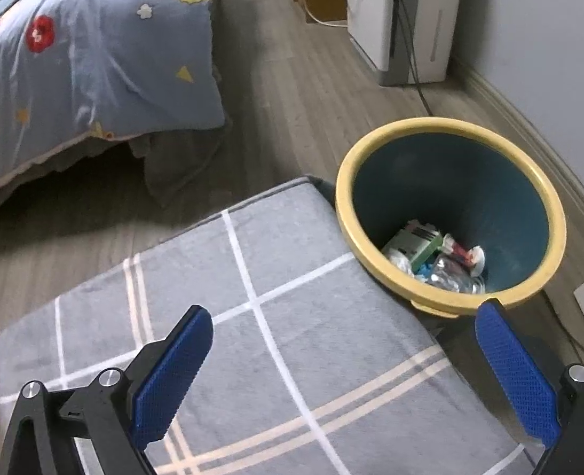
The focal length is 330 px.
Of pixel 569,417 and pixel 420,133, the one nearer the lens is pixel 569,417.
Ranking pixel 234,106 and pixel 242,186 by depth, the farther comes out as pixel 234,106.
Looking through the camera, pixel 510,111 is about 682 mm away.
Measured point to point, pixel 234,106 and pixel 235,349 are 792 mm apart.
The depth of pixel 235,349 is 285 mm.
Taking depth into account, pixel 289,125 and pixel 420,133 are 498 mm apart.
The estimated depth of pixel 289,125 from the camera is 819 mm.
